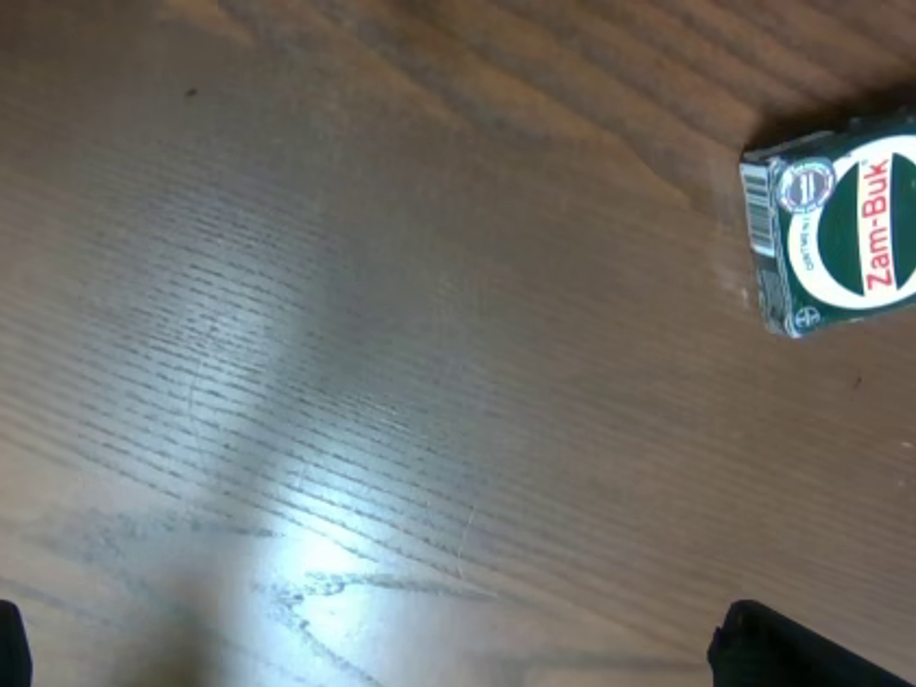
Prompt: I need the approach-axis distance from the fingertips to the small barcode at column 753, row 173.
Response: 17.4 cm

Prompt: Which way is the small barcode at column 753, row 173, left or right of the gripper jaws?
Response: right

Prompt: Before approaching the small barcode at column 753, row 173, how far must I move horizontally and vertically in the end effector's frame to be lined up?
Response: right 13.1 cm, up 3.5 cm

